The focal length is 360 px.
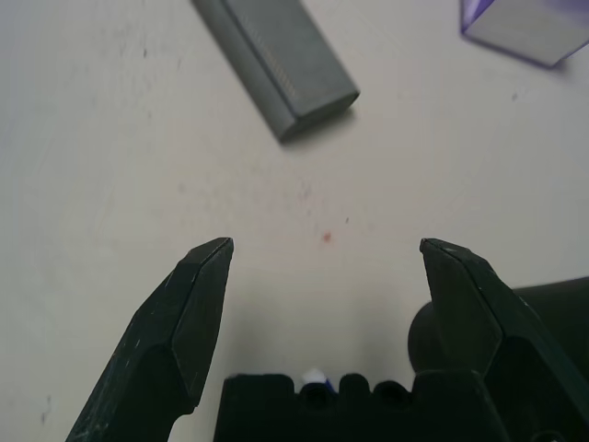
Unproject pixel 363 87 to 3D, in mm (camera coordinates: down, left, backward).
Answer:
(-91, -51, -250)

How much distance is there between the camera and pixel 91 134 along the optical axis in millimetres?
188

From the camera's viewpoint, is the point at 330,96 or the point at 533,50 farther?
the point at 533,50

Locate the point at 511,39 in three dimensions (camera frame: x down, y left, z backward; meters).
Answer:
(-0.146, -0.179, -0.292)

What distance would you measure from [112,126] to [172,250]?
0.07m

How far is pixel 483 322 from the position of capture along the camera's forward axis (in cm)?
8.4

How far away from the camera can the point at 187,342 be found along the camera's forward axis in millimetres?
83

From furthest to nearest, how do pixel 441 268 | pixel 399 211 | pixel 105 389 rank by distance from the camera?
pixel 399 211, pixel 441 268, pixel 105 389

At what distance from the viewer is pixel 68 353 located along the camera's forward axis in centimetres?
16.3

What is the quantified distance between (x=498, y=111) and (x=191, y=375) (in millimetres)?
301

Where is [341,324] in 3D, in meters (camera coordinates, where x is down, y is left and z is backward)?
(0.060, -0.029, -0.207)

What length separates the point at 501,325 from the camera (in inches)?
3.08

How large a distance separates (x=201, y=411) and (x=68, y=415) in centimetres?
5.7

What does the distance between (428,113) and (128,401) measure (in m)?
0.26

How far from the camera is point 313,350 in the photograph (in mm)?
199

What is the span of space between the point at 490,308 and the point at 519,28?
0.29m

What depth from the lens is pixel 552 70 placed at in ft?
1.04

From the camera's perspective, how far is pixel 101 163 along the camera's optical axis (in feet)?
0.61

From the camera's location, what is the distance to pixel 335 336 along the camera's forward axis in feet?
0.67

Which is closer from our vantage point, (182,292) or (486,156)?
(182,292)

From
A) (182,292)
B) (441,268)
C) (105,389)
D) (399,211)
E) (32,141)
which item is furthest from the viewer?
(399,211)

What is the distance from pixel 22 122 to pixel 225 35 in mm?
120

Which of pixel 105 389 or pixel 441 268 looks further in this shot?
pixel 441 268
